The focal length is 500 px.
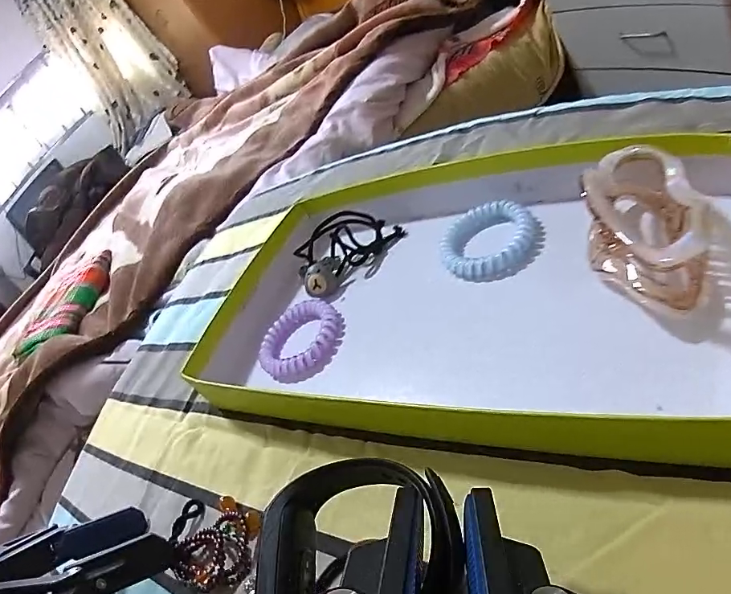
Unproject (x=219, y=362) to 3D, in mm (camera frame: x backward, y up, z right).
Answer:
(-287, -37, -88)

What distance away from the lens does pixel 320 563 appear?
0.175 meters

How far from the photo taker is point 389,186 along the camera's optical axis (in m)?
0.300

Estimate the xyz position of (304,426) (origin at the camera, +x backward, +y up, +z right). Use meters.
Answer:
(-0.234, -0.062, -0.030)

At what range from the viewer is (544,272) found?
21.7cm

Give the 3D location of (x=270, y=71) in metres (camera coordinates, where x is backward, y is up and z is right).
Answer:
(-1.413, 0.704, -0.311)

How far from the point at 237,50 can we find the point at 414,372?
2.127m

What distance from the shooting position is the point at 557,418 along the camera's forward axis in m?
0.131

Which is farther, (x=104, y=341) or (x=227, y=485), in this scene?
(x=104, y=341)

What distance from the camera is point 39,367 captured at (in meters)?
0.647

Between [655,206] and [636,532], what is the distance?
12.2 cm

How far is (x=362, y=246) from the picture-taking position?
297mm

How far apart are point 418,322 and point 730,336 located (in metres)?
0.141

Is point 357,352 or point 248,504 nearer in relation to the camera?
point 248,504

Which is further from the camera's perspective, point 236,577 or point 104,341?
point 104,341

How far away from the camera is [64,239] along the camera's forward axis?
6.880 ft

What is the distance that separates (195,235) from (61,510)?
46.4 centimetres

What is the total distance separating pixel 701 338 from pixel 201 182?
0.849 metres

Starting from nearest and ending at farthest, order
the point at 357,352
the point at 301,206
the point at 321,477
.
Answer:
the point at 321,477 → the point at 357,352 → the point at 301,206

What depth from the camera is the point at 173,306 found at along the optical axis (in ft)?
1.465

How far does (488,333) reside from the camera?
0.209 metres

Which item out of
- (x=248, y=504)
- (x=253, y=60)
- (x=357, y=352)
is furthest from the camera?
(x=253, y=60)

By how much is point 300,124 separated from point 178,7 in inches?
64.71
